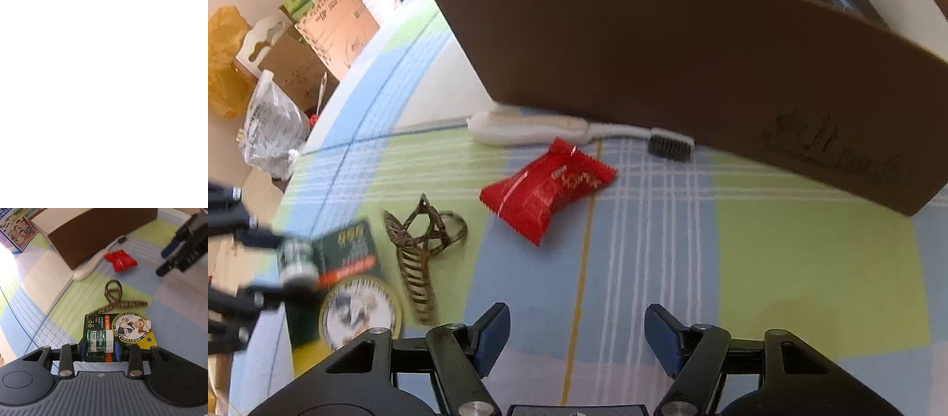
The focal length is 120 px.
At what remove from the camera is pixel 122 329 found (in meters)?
0.181

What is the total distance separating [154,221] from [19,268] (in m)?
0.502

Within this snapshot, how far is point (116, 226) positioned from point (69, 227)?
0.125 m

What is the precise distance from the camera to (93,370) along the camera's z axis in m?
0.201

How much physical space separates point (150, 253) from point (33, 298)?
1.053 ft

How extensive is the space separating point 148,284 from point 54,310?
0.690 ft

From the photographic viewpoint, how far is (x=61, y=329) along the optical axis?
23.7cm

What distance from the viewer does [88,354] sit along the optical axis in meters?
0.145

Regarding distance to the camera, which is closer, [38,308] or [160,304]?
[160,304]

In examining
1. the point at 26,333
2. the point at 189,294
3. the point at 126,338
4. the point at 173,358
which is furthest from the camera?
the point at 26,333

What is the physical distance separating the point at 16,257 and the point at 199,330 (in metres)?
0.652

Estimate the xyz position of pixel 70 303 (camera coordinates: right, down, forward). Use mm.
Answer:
(-73, -18, 250)

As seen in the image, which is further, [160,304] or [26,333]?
[26,333]

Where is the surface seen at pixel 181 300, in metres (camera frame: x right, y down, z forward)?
(0.157, -0.022, 0.202)

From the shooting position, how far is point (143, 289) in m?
0.227

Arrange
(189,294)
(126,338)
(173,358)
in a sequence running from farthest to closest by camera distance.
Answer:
(189,294) → (126,338) → (173,358)

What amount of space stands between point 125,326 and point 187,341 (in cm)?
12.9

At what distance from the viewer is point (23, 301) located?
0.922ft

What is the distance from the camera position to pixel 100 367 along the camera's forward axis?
200 mm

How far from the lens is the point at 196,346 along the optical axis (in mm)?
172

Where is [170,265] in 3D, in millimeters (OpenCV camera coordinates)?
(108, -75, 162)

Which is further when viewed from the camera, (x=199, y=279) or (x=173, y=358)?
(x=199, y=279)

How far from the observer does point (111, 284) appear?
0.243m
